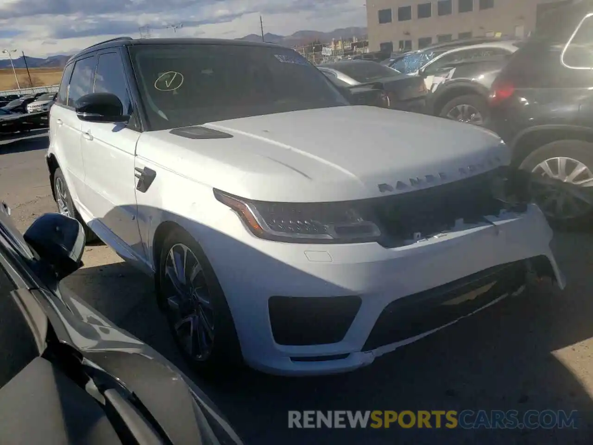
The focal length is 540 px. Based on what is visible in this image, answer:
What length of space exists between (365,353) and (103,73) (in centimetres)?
292

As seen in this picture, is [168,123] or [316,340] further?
[168,123]

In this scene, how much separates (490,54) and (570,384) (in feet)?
29.6

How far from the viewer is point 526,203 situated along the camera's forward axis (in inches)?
113

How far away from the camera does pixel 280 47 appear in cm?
423

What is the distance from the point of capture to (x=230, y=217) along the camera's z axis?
2.37 metres

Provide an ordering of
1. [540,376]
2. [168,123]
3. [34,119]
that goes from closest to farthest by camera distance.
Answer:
[540,376]
[168,123]
[34,119]

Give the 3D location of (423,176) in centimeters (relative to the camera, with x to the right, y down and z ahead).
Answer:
(58, -21, 243)

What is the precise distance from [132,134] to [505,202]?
2.17 m

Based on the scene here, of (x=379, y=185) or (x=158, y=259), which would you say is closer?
(x=379, y=185)

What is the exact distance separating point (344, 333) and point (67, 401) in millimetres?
1352

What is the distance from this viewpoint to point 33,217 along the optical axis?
6629 millimetres

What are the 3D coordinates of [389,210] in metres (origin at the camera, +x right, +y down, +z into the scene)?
(0.41, -0.05, 2.38)

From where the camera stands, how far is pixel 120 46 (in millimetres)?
3666

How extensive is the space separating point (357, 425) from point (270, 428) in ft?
1.35

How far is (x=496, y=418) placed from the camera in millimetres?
2459

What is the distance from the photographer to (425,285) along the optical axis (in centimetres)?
232

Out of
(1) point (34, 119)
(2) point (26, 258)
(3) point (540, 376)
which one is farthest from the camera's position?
(1) point (34, 119)

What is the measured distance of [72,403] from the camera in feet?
3.84

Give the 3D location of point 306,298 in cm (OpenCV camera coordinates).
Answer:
(4, 32, 227)

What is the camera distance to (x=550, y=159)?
14.1 feet

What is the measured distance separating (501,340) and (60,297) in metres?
2.34
